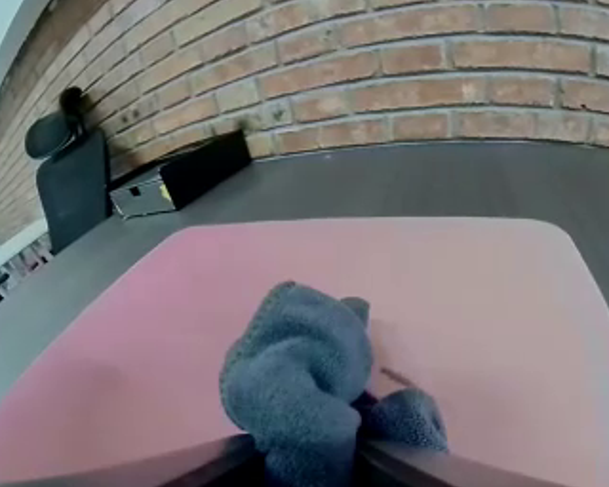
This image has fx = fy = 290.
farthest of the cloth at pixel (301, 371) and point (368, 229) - point (368, 229)
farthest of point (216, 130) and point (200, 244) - point (216, 130)
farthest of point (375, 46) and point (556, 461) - point (375, 46)
